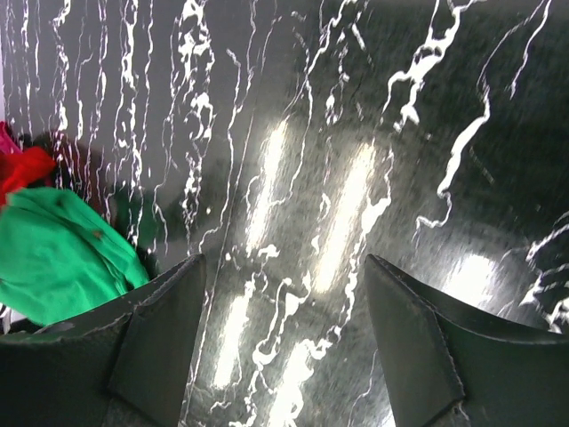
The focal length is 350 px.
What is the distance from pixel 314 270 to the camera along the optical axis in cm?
27.8

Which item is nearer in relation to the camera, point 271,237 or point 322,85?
point 322,85

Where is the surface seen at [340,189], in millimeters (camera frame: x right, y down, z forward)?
(38, -20, 253)

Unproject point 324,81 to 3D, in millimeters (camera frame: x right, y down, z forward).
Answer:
(26, -97, 247)

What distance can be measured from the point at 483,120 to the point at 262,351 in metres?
0.263

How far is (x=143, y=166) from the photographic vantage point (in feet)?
1.302

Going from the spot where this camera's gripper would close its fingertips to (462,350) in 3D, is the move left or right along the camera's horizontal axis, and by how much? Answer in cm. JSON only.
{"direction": "right", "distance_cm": 3.6}

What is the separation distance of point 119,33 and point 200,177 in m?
0.199

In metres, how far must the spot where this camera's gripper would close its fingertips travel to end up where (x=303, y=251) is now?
0.134

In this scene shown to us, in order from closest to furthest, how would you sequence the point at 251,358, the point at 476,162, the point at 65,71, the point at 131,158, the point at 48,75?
the point at 476,162
the point at 251,358
the point at 131,158
the point at 65,71
the point at 48,75

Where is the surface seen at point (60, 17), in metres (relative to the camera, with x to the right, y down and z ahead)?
(-0.300, -0.264, 0.455)

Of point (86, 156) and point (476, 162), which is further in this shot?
point (86, 156)

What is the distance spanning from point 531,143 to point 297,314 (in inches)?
8.11

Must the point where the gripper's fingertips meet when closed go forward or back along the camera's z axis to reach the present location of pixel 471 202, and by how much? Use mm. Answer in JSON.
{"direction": "forward", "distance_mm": 54}

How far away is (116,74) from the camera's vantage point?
400 mm

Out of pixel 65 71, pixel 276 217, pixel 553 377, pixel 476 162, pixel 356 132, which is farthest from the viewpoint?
pixel 65 71

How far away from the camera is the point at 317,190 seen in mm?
265

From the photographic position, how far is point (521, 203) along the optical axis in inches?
7.43

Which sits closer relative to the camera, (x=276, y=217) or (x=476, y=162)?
(x=476, y=162)

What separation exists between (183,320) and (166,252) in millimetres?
297

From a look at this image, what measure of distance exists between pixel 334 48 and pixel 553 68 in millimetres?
127

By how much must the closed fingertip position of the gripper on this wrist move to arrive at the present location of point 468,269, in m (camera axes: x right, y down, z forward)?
(0.112, 0.012, 0.061)

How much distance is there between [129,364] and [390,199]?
192 millimetres

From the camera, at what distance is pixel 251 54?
281 millimetres

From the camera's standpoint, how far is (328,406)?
29.2 cm

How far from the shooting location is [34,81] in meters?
0.538

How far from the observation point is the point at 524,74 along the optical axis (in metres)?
0.178
